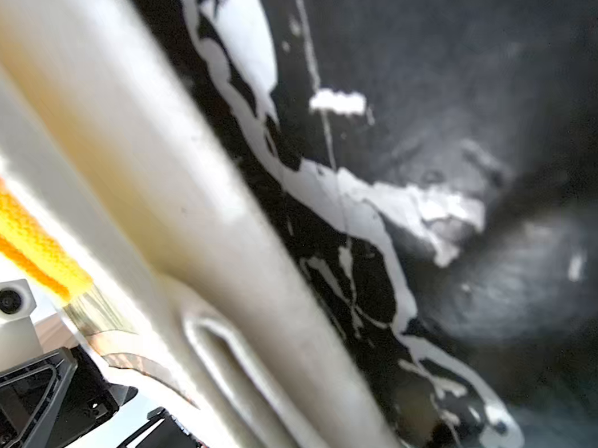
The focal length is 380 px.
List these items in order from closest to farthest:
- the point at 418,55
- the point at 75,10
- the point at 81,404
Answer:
the point at 418,55
the point at 75,10
the point at 81,404

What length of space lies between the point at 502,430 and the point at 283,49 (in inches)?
2.76

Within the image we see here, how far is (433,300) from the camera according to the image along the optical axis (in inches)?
2.34

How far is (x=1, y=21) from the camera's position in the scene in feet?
0.215

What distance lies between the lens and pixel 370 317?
7.6cm

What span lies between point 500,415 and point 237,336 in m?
0.049

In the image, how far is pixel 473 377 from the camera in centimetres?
6.2

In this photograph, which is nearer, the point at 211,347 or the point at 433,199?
the point at 433,199

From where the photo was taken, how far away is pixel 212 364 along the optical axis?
72mm

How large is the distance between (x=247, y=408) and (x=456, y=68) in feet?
0.212

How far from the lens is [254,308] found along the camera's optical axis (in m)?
0.074

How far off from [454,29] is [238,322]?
58mm

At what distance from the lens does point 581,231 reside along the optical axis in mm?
37

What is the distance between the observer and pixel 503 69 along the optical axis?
0.118 feet

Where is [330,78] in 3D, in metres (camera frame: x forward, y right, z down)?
(0.053, 0.005, -0.018)

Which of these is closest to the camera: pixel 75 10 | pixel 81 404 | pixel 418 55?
pixel 418 55

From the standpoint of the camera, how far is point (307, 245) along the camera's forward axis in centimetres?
8.0

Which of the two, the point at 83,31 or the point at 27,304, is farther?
the point at 27,304

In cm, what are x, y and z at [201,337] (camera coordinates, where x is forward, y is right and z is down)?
(7.2, -1.7, 2.0)

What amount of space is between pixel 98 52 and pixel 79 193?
21 mm

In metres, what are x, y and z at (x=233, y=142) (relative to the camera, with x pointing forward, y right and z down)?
(0.080, -0.012, -0.015)

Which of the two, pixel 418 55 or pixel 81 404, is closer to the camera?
pixel 418 55
